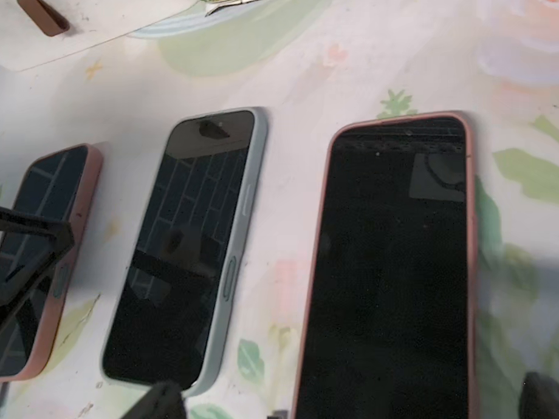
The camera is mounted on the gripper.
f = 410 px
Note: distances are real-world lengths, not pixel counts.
<question>How far off is pixel (x=251, y=223) from pixel (x=284, y=113)? Use a full sentence.</question>
<answer>The segment joining pixel (x=284, y=113) and pixel (x=251, y=223) has a length of 6.8 centimeters.</answer>
<question>Need depth of pixel (x=136, y=311) from the camera. Use a full sentence.</question>
<answer>In camera coordinates, pixel (x=136, y=311) has a depth of 24.8 centimeters.</answer>
<question>Is the separation between the pink phone at (x=383, y=306) and the camera under 30 centimeters? Yes or no? Answer 'absent' if you can't see it.</question>
<answer>Yes</answer>
